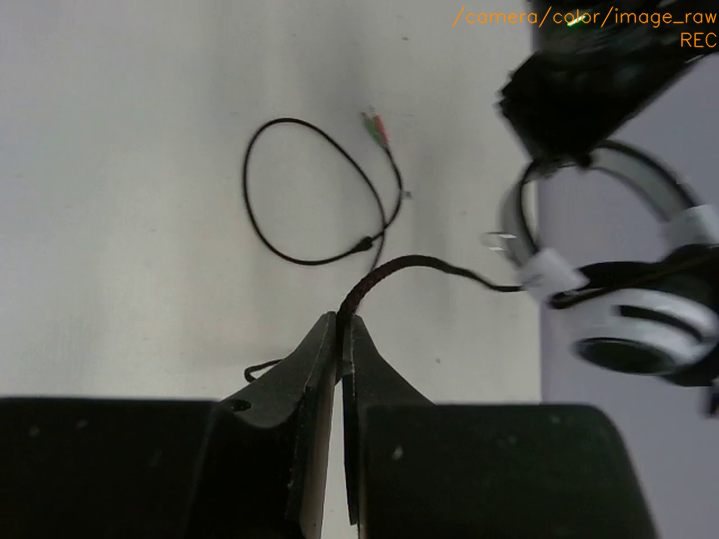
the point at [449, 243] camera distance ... 23.6 in
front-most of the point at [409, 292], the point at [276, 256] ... the point at [276, 256]
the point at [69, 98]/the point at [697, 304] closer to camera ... the point at [697, 304]
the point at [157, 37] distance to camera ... 16.0 in
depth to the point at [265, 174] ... 18.0 in
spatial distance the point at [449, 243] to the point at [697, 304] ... 13.5 in
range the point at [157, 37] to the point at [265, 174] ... 6.2 in
